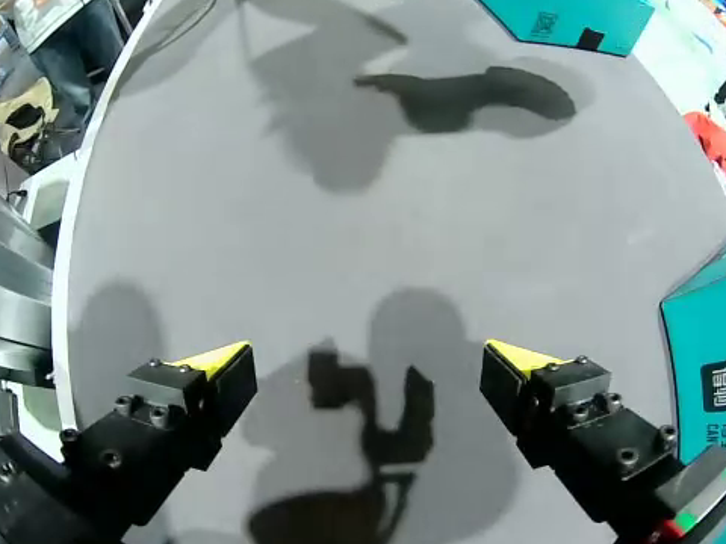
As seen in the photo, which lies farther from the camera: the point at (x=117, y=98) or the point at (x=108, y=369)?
the point at (x=117, y=98)
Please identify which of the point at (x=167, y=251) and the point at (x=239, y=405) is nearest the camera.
the point at (x=239, y=405)
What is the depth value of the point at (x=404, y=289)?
24.2 centimeters
